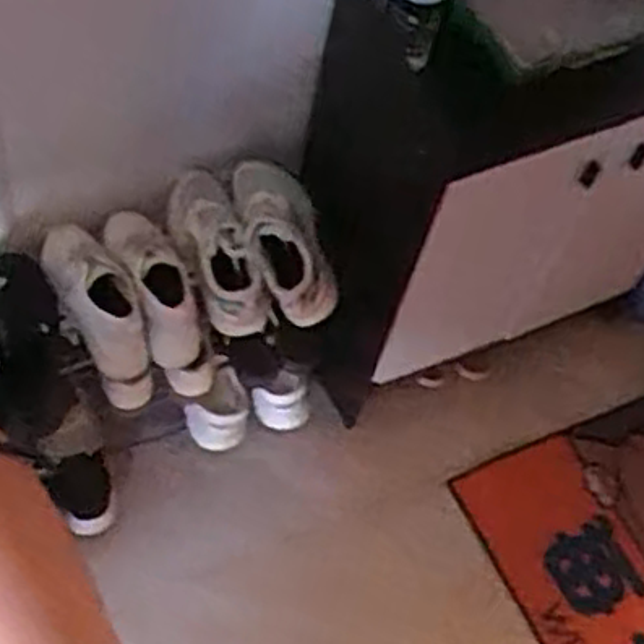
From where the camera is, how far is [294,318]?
149.6 cm

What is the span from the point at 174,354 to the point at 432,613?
0.644 metres

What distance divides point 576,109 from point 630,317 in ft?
2.604

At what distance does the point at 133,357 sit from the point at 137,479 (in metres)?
0.507

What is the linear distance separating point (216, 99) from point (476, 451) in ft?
2.619

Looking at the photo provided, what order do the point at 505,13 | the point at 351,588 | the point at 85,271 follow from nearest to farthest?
the point at 505,13 → the point at 85,271 → the point at 351,588

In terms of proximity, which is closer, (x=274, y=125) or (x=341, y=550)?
(x=274, y=125)

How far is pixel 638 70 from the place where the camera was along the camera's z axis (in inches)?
56.97

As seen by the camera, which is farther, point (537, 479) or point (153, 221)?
point (537, 479)

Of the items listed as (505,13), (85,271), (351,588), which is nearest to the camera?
(505,13)

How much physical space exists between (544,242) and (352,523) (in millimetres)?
604

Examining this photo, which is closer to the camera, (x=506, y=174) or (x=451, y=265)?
(x=506, y=174)

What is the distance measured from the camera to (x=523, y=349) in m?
1.984

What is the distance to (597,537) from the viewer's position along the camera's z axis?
1853 mm

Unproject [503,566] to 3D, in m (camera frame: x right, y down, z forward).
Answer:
(0.316, 0.427, 1.818)

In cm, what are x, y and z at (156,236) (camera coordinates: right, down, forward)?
(-24.1, -12.5, 150.0)

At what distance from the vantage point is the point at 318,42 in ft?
4.638

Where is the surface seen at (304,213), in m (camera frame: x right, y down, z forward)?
(-0.027, -0.160, 1.543)

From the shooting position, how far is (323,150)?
1505 millimetres

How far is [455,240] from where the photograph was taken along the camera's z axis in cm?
145.8

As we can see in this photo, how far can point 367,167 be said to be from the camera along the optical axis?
148.8cm

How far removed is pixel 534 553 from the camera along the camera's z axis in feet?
5.974

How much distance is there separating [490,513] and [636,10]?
0.882 metres
